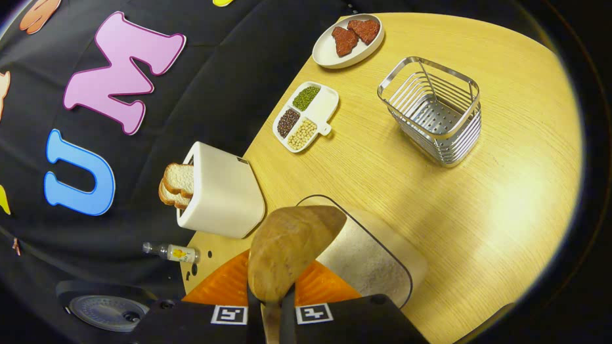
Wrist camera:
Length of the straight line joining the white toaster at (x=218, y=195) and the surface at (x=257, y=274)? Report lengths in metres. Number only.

0.292

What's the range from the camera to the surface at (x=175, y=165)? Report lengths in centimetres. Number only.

37.2

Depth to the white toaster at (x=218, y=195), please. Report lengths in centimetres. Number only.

34.7

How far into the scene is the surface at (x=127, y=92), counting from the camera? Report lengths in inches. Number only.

15.4

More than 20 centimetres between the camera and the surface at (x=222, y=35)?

yes

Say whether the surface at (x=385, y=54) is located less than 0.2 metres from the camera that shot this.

no

